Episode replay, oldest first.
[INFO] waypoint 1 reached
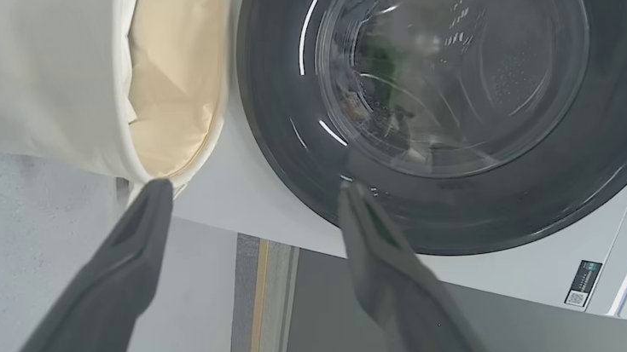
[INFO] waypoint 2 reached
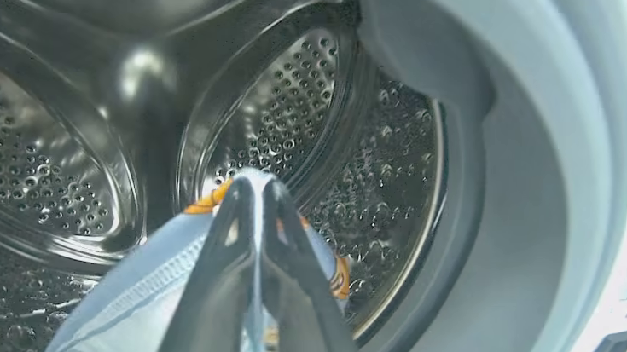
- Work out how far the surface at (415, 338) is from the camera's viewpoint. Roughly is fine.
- about 0.23 m
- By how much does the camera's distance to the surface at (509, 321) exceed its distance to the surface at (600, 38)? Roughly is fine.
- about 0.07 m
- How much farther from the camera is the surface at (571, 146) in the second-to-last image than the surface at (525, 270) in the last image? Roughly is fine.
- 0.34 m
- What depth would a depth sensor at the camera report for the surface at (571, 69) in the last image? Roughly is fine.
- about 0.09 m
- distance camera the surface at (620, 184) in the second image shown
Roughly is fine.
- about 0.12 m
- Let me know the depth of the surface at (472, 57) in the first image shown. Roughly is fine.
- about 0.51 m
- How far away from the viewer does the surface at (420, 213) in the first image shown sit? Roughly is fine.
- about 0.54 m
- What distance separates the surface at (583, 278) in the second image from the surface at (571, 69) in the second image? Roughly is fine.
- about 0.07 m
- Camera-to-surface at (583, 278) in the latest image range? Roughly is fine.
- about 0.13 m
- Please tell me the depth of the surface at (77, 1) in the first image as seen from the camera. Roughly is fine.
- about 0.32 m
